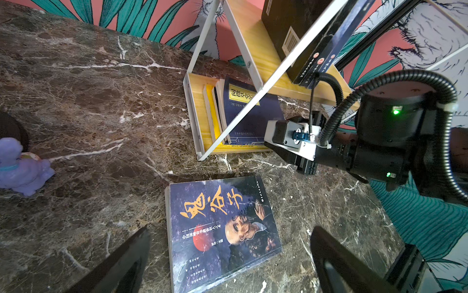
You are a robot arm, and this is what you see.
Measured only along the gripper's pointing direction, how far away from the fingertips is the navy labelled book at x=247, y=133? [metres]
0.247
Give the depth of the portrait book at x=223, y=237 relative to the camera. [metres]
0.279
How much farther forward along the tool axis is the yellow label at x=239, y=94 than the fingertips? [metres]
0.299
pointing line of jaws within 0.01 meters of the yellow label at x=239, y=94
No
How should I move, left or right, to get my gripper in line with the navy labelled book at x=247, y=133?
right
How far left or right of the fingertips is the portrait book at x=223, y=237? [metres] Positive means right.
-0.008
